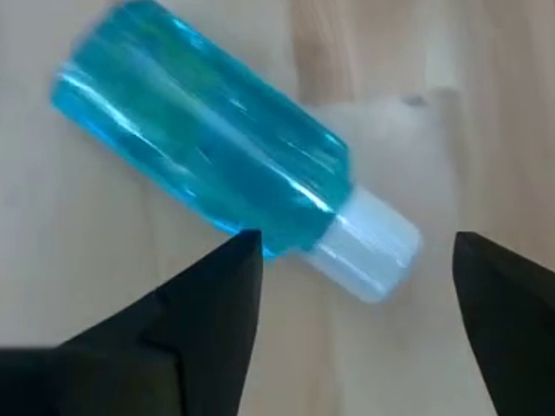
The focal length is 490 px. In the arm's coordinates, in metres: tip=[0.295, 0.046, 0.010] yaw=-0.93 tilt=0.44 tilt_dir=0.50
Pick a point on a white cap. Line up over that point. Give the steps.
White cap: pixel (365, 245)
Going straight down, the gripper lands at: (353, 246)
Offset right in the image ~ 0.003 m
Offset up in the image ~ 0.000 m
Image right, in the arm's axes = (cos(yaw), sin(yaw)) = (cos(-0.93), sin(-0.93)) = (0.598, -0.802)
Image up, in the arm's axes = (-sin(yaw), cos(yaw)) = (0.802, 0.598)
Move = offset right * image right + offset up * image up = 0.003 * (0.598, -0.802) + 0.000 * (0.802, 0.598) = (0.002, -0.002) m
New position = tip + move = (0.295, 0.046) + (0.002, -0.002) = (0.297, 0.044) m
Length of the move = sqrt(0.002**2 + (-0.002)**2) = 0.003 m
Lined up to begin with (within 0.02 m)? 0.003 < 0.02, so yes
